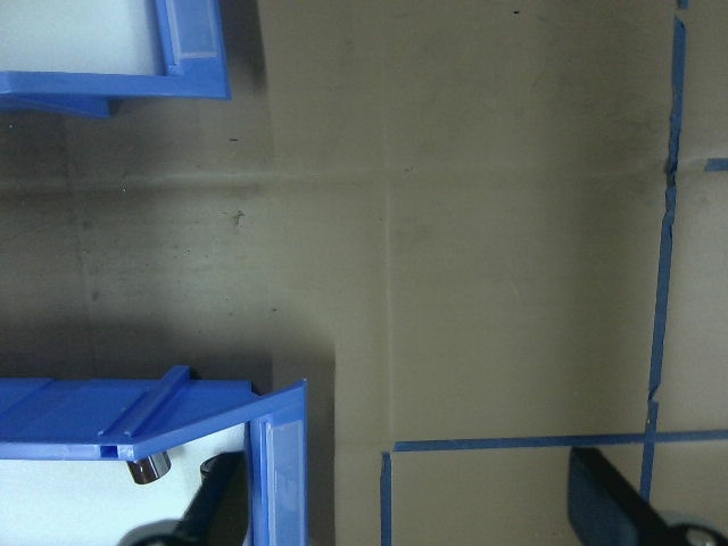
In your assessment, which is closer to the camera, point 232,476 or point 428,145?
point 232,476

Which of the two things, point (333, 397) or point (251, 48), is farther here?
point (333, 397)

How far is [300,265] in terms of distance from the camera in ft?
1.45

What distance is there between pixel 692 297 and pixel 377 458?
30.8cm

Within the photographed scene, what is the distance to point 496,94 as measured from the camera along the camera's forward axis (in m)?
0.42

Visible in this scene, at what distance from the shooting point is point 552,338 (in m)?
0.46

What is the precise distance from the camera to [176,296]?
1.457 ft

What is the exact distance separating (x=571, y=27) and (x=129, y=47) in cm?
34.0

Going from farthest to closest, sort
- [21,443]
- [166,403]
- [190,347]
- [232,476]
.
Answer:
[190,347], [166,403], [21,443], [232,476]

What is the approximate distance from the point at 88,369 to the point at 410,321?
28.2 cm

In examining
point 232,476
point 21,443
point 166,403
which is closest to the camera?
point 232,476

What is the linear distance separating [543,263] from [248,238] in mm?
247

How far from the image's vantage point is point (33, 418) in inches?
14.43

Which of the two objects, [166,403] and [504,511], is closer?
[166,403]

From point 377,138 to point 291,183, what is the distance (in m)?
0.08

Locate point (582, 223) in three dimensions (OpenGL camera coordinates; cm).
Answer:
(17.8, 4.0, -43.7)

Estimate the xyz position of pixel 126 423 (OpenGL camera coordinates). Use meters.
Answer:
(-0.161, -0.101, -0.351)

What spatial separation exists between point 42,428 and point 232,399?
0.420ft

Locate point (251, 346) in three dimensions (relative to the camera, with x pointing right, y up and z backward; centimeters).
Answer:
(-10.0, -6.4, -45.3)

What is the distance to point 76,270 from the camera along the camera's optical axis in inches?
17.27

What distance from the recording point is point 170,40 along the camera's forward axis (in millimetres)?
352

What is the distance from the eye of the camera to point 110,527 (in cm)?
46.3

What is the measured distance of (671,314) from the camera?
17.83 inches
